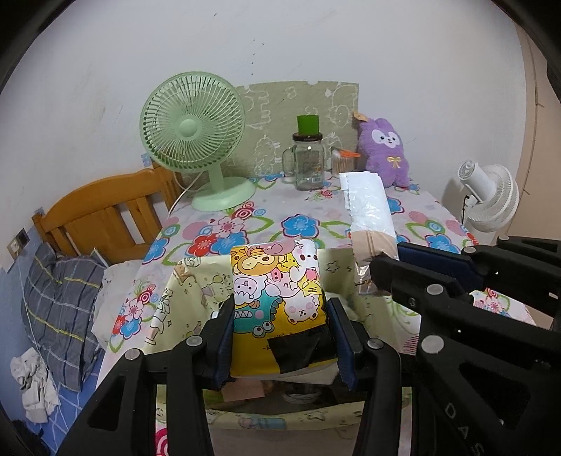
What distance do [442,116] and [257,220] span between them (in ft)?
2.51

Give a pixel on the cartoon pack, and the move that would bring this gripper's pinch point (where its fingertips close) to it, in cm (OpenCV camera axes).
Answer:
[277, 298], offset (-0.3, -0.8, -2.5)

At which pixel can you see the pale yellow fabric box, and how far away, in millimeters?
[197, 298], 226 millimeters

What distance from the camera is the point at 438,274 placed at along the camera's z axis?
0.243ft

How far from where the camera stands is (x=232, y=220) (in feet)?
1.50

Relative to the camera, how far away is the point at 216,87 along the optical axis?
304mm

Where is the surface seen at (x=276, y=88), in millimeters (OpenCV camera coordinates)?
(-17, -434, 483)

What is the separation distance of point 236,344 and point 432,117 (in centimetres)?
86.2

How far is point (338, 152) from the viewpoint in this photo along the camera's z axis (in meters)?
0.55

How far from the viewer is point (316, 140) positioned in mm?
456

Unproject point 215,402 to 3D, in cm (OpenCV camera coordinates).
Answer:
(-6.3, 14.7, 15.5)

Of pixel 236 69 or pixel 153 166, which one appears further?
pixel 153 166

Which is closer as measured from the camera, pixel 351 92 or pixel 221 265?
pixel 221 265

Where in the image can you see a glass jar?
(309, 165)

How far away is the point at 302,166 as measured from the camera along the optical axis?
0.50 m

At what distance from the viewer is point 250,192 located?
0.54 m

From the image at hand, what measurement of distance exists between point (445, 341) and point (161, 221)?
2.697 feet

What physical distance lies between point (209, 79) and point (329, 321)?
420mm

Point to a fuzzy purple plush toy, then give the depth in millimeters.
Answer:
[383, 151], 501 millimeters

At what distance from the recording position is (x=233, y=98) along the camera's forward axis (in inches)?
13.02

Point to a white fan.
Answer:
[491, 196]

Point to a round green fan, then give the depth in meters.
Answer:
(192,126), 0.328 meters

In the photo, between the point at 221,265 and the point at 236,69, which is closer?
the point at 221,265
